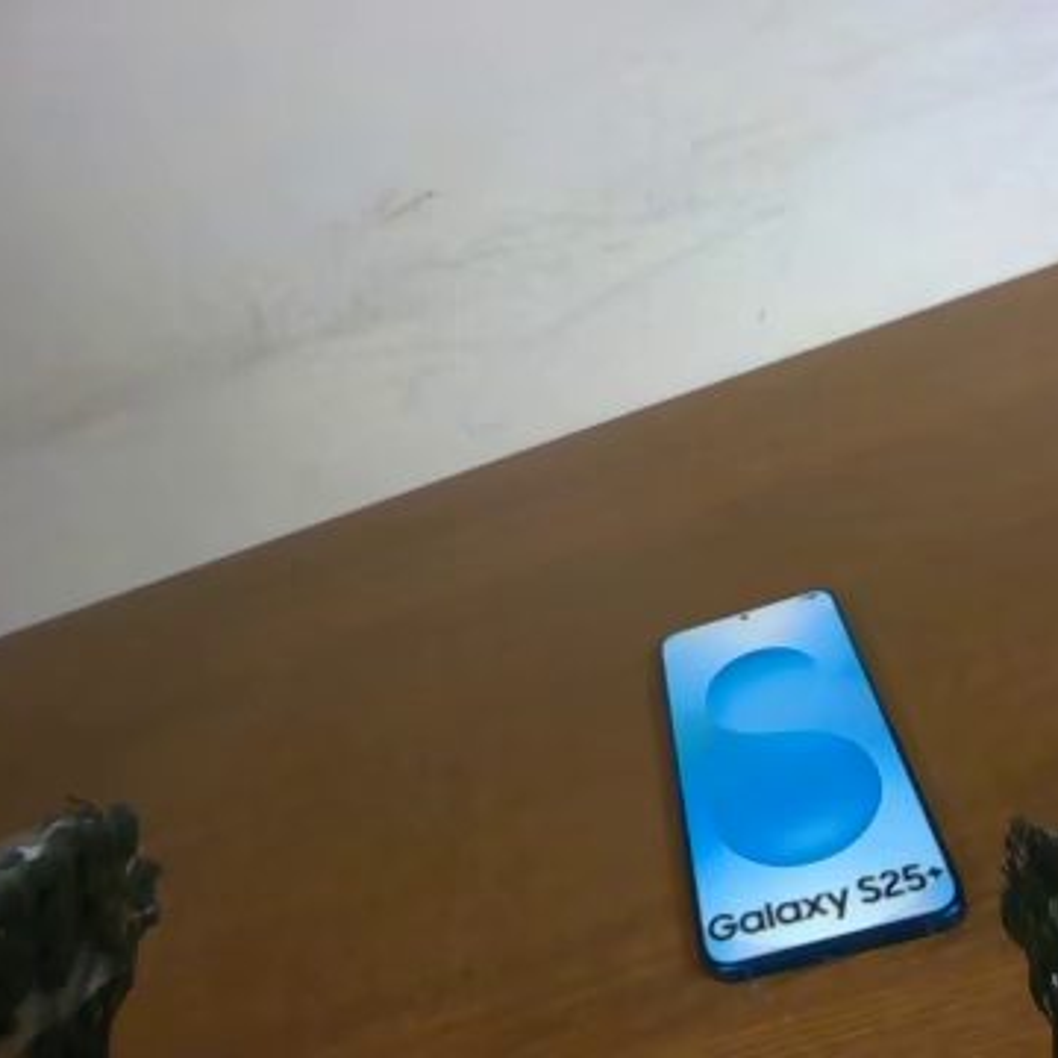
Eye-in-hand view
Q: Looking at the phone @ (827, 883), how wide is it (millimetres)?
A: 74 mm
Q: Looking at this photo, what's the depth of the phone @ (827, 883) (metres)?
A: 0.281 m
